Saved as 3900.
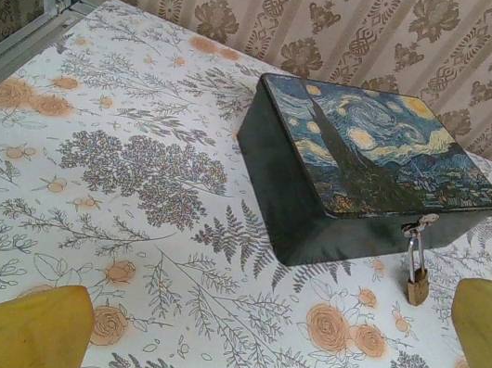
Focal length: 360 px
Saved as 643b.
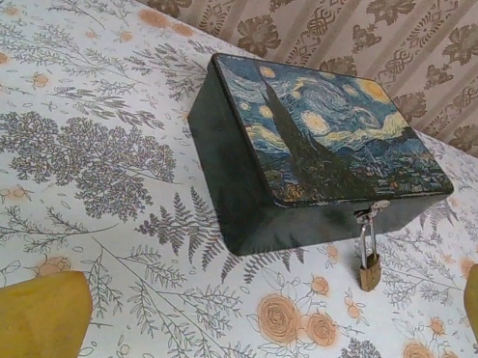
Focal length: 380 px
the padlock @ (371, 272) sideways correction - 9.5 cm right
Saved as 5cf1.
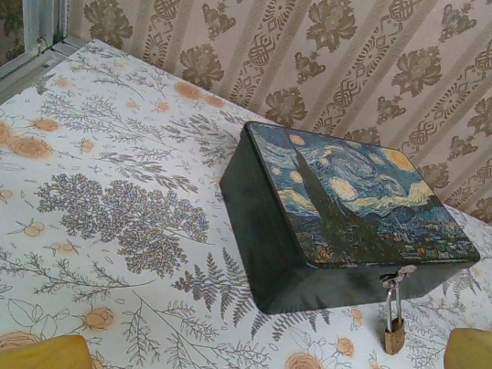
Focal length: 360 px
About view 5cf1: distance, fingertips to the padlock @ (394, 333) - 29.5 cm
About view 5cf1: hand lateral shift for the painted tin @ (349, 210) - 8.1 cm right
